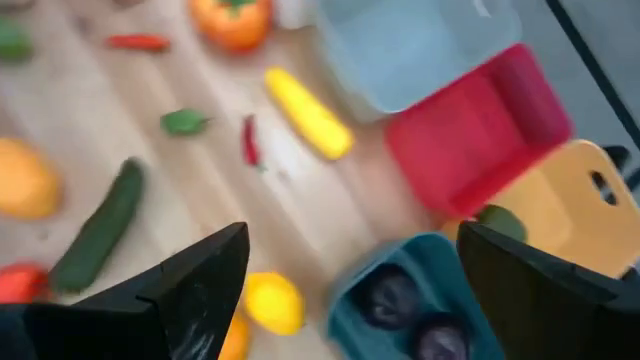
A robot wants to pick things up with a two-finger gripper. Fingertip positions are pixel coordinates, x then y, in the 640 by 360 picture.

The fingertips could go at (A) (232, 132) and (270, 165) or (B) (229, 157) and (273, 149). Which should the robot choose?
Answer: B

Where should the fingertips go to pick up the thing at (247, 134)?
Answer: [[224, 149], [277, 145]]

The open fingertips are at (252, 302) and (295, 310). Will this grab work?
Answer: No

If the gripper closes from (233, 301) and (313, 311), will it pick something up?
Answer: Yes

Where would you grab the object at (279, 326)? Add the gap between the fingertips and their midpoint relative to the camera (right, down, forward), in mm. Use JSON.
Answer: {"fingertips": [[237, 310], [308, 290]], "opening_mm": 73, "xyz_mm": [-51, 120, 329]}

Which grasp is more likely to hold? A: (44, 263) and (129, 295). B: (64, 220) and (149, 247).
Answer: B

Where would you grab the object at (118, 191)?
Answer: [[86, 210], [140, 237]]

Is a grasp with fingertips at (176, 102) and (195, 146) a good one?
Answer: Yes

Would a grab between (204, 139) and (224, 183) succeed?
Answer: No

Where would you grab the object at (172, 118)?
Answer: [[185, 103], [185, 145]]

